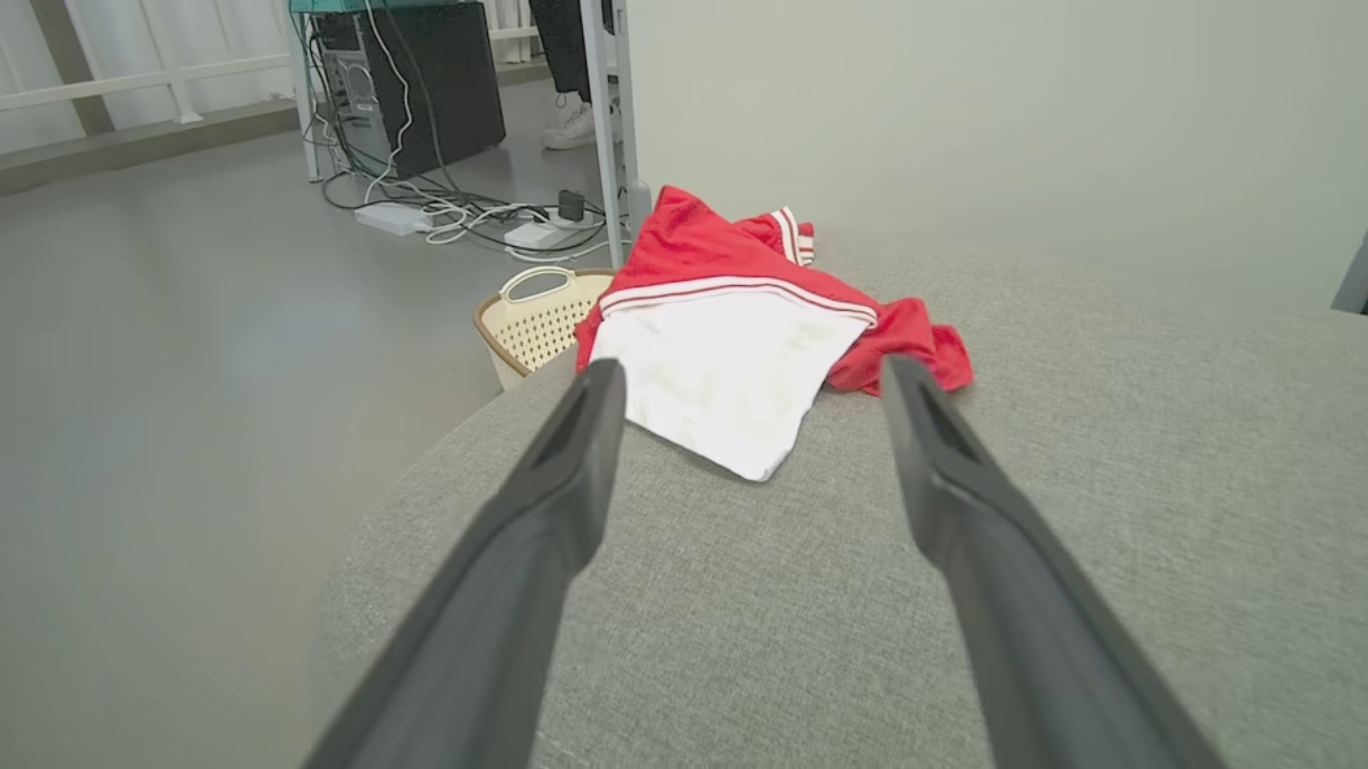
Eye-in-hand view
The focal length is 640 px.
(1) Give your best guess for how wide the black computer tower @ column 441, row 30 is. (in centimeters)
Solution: 45.6cm
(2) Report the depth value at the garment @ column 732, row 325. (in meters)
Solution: 0.332m
